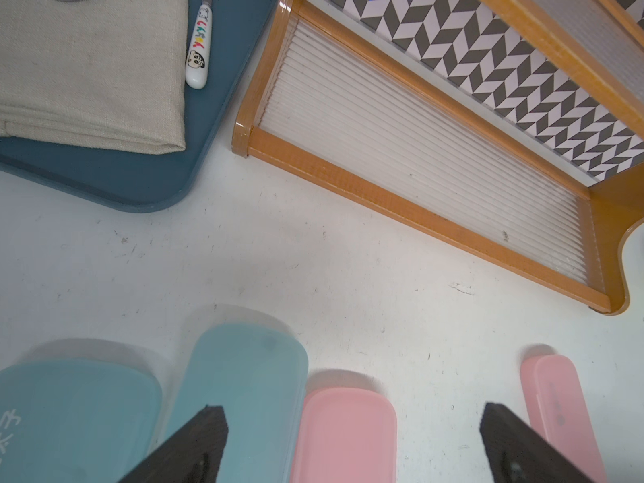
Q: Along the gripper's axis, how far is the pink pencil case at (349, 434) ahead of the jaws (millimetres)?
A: 65 mm
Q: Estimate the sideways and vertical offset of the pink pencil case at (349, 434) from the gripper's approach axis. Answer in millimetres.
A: 6 mm to the right, 117 mm down
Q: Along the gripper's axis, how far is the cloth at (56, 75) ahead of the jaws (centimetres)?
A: 15.0 cm
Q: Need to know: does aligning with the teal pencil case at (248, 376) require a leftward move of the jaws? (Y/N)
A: Y
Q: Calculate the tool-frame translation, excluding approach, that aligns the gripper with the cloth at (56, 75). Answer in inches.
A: 7.4 in to the left, 4.3 in up
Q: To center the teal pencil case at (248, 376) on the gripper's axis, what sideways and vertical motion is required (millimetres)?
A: 64 mm to the left, 65 mm down
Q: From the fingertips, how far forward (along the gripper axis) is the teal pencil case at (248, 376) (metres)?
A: 0.070 m
